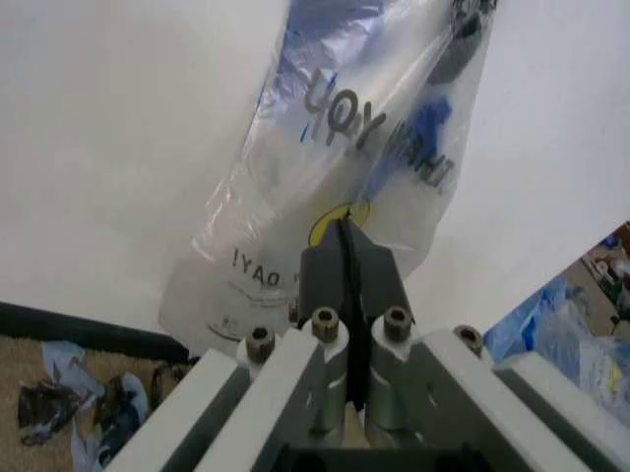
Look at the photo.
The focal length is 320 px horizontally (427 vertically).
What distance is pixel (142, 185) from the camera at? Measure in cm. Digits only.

33.3

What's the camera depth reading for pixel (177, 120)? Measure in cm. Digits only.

30.0

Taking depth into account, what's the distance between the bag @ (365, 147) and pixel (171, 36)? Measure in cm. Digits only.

17.5

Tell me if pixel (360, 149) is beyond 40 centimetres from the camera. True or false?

False.

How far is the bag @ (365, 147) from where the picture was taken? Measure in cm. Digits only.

27.9

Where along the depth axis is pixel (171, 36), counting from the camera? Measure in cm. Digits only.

25.8

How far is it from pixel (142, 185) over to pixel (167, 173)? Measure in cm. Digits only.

3.0

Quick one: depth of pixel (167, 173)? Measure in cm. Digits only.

33.0

